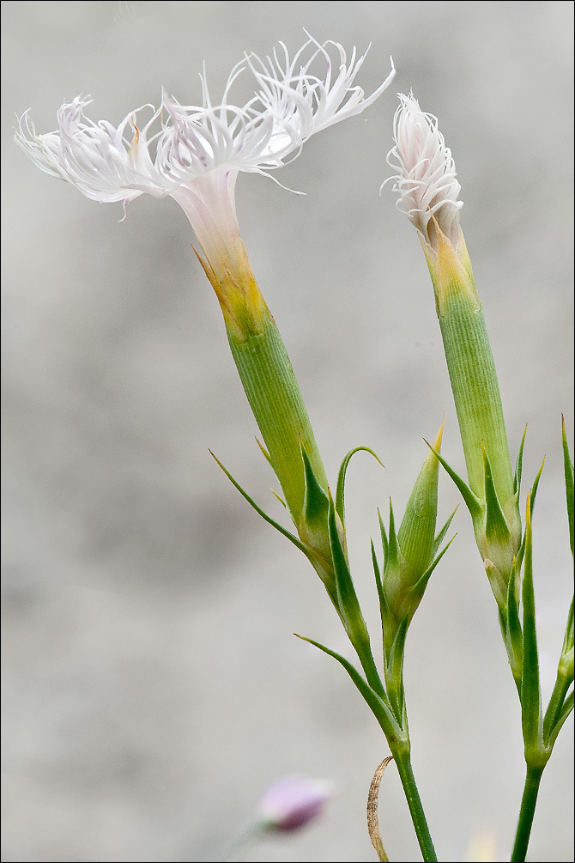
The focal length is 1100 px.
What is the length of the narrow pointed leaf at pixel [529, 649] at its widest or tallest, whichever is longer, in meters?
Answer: It's about 0.021 meters long.
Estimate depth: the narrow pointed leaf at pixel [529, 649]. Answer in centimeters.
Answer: It's about 9.0 centimeters away.
